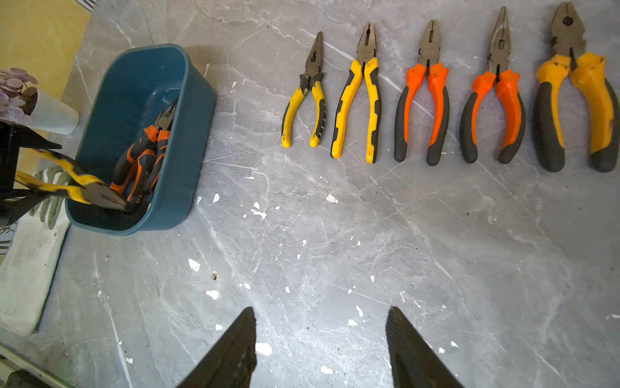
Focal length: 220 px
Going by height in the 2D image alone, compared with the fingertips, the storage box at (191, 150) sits higher.
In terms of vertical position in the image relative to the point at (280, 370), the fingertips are further up.
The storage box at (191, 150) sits 28.4 cm from the gripper's fingertips.
